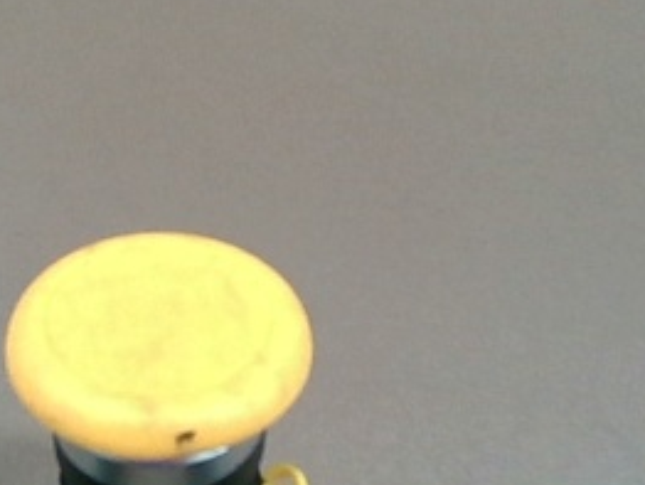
The true width of the button at (156, 345) is 0.036 m.
